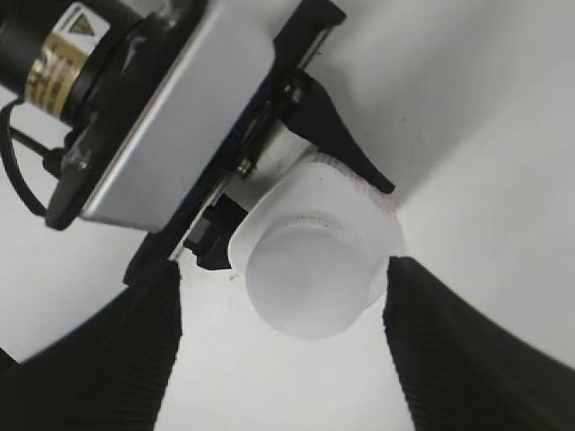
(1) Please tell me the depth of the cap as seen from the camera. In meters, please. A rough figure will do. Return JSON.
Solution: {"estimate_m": 0.13}
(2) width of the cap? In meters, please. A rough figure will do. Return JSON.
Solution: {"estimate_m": 0.04}
